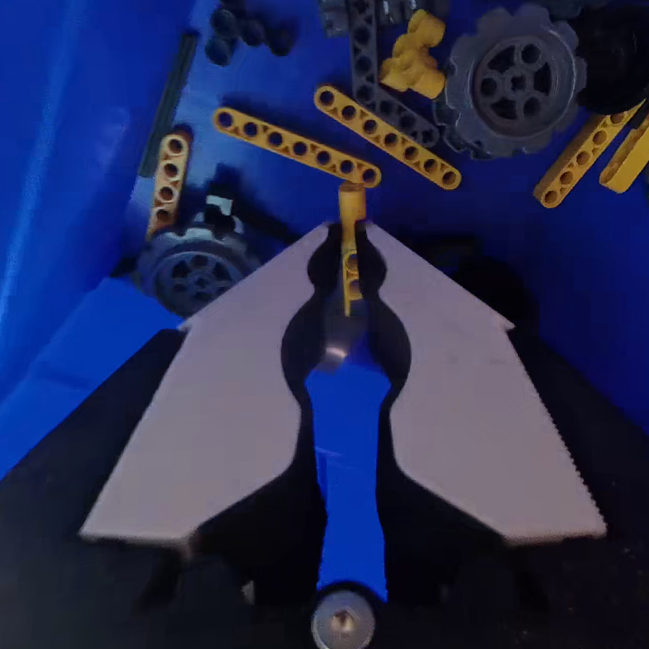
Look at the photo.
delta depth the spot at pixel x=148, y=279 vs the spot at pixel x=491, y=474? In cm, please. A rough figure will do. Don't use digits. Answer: Ten centimetres.
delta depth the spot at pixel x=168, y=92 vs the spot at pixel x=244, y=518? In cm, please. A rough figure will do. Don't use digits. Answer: Nine centimetres.
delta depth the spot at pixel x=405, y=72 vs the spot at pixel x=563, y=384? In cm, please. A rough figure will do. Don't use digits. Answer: Six centimetres.
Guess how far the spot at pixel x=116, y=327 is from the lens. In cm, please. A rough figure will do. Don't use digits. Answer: Eighteen centimetres.
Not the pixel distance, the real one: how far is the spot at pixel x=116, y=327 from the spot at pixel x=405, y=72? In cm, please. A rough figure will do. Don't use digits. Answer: Twelve centimetres.
